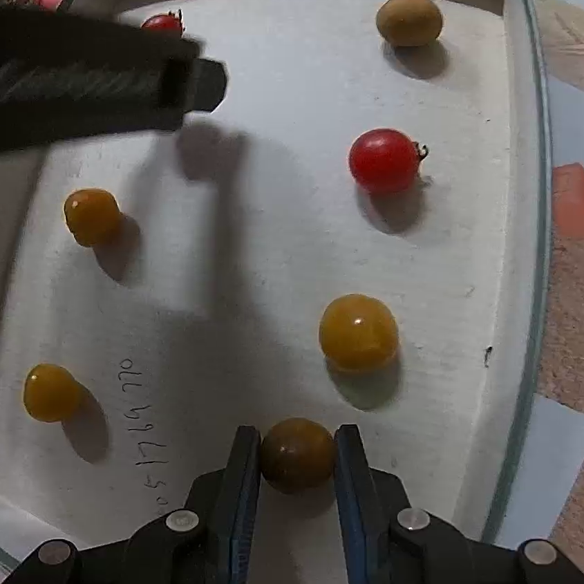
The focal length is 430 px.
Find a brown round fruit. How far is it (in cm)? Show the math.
Pixel: (298, 448)
Edge pixels: (286, 419), (307, 488)
Size in pixels = sqrt((307 - 286)^2 + (488 - 419)^2) = 72 px
Physical size ≈ 2.0 cm
Distance = focal length * physical size / size in pixels = 430 * 2.0 / 72 = 11.9 cm
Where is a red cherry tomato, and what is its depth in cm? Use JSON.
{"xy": [383, 159], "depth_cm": 11.8}
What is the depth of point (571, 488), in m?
0.119
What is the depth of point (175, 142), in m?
0.152
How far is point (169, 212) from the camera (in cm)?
14.9
